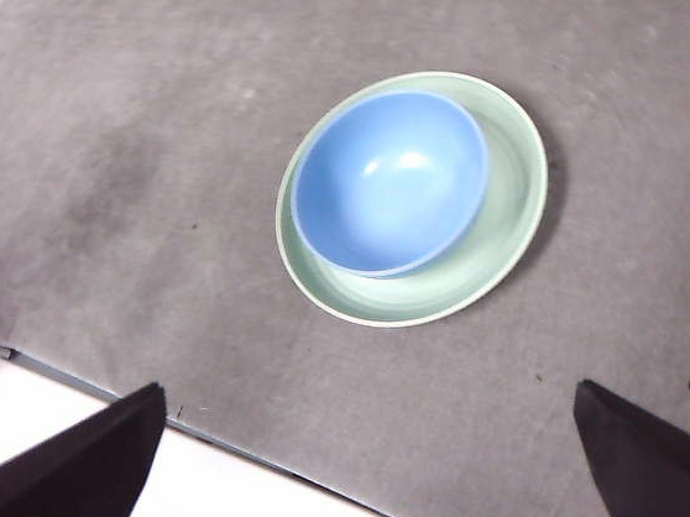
How far away from the viewer does the blue bowl at (387, 181) sit?

43.6 cm.

The blue bowl at (387, 181): left or right of the hand?

Right.

